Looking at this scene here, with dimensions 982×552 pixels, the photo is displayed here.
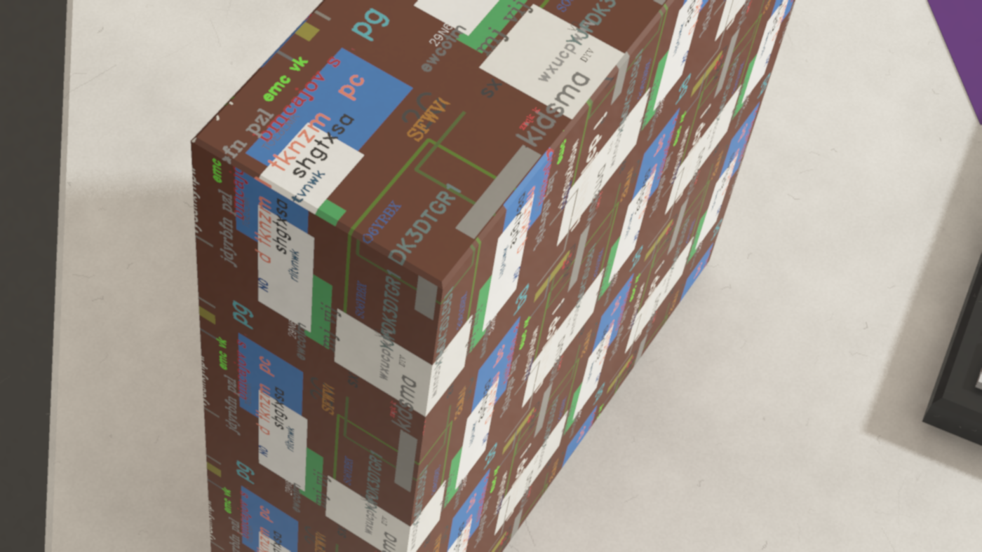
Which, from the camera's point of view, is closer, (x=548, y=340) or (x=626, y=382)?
(x=548, y=340)

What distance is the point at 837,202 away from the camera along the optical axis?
61.4 cm

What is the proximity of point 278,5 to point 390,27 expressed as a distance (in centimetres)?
26.8

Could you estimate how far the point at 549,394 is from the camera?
483mm

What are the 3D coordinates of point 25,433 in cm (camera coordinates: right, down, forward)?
(-29.3, 10.0, 128.6)

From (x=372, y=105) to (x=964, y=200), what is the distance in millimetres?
303

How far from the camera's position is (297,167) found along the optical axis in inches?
14.00

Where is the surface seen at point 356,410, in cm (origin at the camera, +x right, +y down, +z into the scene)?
(-2.6, 2.6, 39.7)

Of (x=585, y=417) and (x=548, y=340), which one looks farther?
(x=585, y=417)

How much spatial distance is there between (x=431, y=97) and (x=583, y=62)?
0.097ft

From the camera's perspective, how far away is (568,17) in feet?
1.247

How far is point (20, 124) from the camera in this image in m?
1.416

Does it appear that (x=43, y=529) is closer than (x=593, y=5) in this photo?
No

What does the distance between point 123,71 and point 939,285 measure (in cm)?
25.2

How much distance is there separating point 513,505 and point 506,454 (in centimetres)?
4.6

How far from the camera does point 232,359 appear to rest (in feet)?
1.351

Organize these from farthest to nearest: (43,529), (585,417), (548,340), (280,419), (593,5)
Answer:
(43,529) → (585,417) → (548,340) → (280,419) → (593,5)

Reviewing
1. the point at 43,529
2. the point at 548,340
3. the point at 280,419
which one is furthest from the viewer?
the point at 43,529

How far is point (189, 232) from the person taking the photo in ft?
1.925

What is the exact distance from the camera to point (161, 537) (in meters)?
0.534

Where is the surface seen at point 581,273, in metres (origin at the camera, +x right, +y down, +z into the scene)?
(0.019, -0.001, 0.442)

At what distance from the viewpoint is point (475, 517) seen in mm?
481
